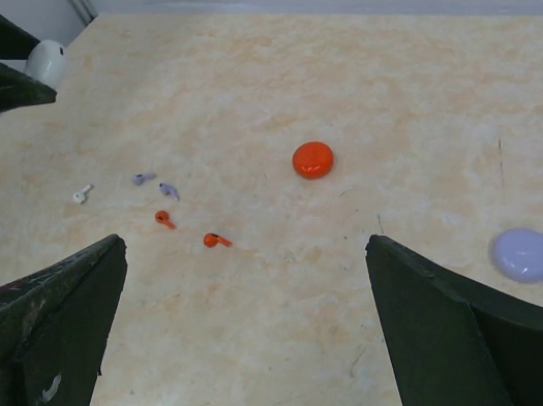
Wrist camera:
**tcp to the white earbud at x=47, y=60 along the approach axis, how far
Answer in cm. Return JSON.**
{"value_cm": 21.8}

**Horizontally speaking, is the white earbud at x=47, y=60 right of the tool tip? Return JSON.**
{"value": false}

